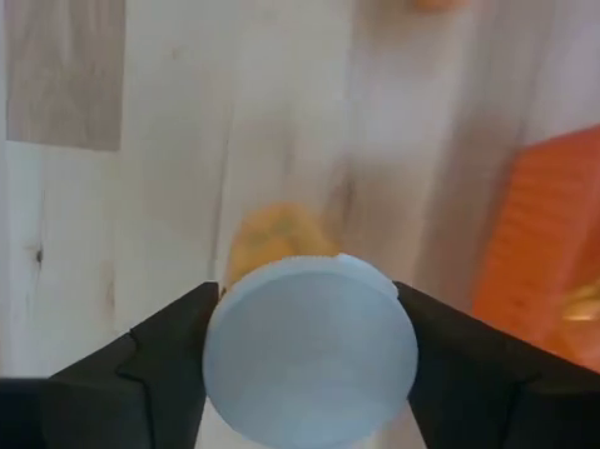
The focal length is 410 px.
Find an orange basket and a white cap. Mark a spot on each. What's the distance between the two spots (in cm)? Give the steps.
Orange basket: at (578, 232), depth ≈ 11.7 cm
White cap: at (310, 352), depth ≈ 8.1 cm
Difference across the image ≈ 8.5 cm
Depth difference = 11.7 − 8.1 = 3.6 cm
Total distance = √(difference across the image² + depth difference²) = √(8.5² + 3.6²) = 9.2 cm
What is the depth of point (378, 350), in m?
0.08
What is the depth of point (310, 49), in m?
0.16
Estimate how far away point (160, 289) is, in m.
0.18
